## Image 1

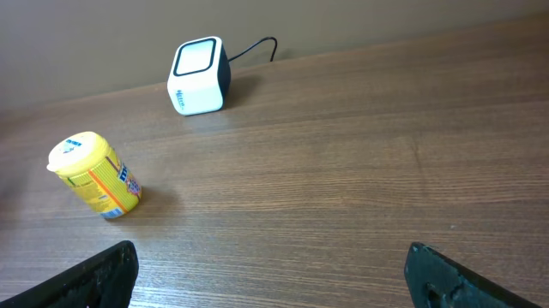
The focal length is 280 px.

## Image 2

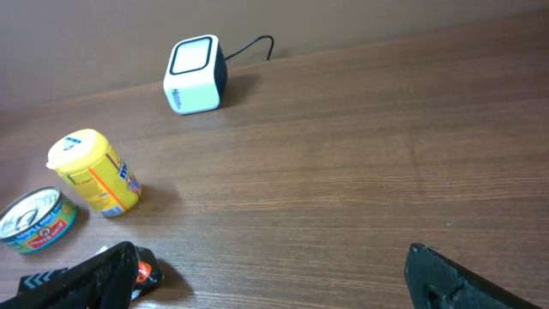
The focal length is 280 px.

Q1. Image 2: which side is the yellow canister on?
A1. left

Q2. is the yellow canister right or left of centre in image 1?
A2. left

